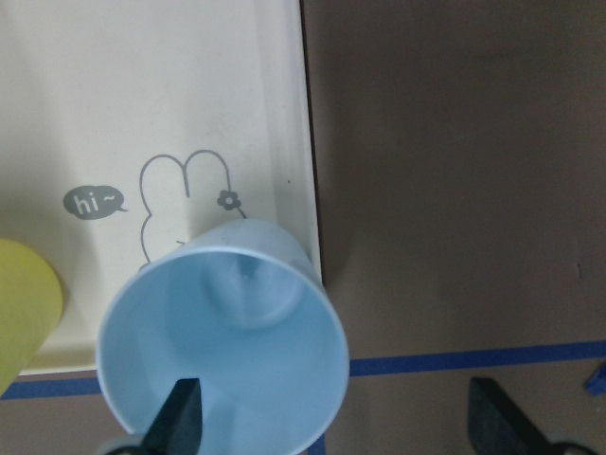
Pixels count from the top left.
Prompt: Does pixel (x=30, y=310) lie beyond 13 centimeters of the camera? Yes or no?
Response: Yes.

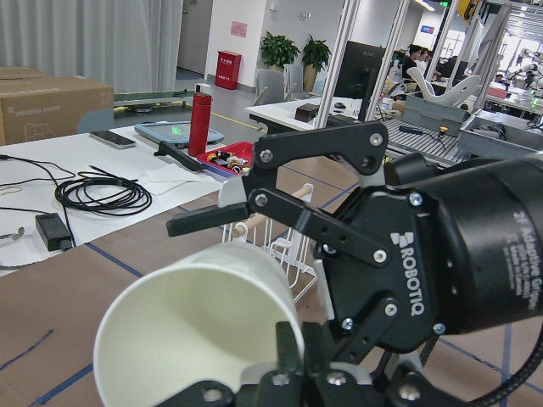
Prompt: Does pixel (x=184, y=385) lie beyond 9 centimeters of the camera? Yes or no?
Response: Yes.

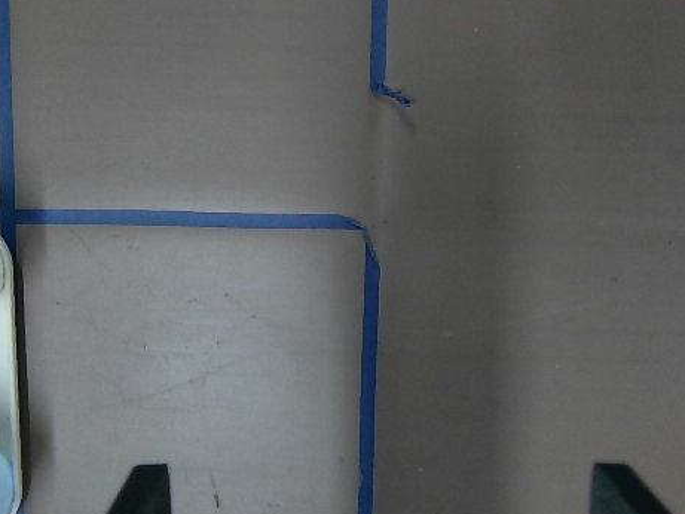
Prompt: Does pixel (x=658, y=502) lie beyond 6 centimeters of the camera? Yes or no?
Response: Yes.

